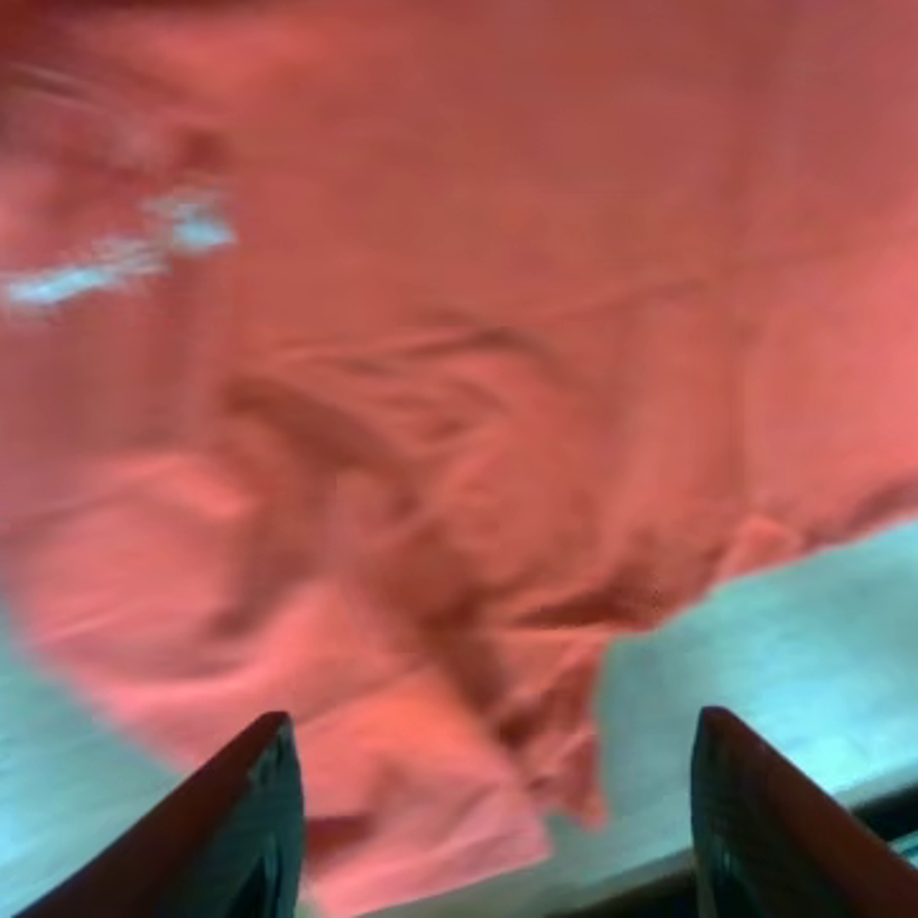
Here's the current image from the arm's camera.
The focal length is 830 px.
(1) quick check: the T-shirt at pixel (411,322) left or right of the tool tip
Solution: Left.
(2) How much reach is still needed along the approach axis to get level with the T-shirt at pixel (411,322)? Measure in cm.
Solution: Roughly 19.1 cm.
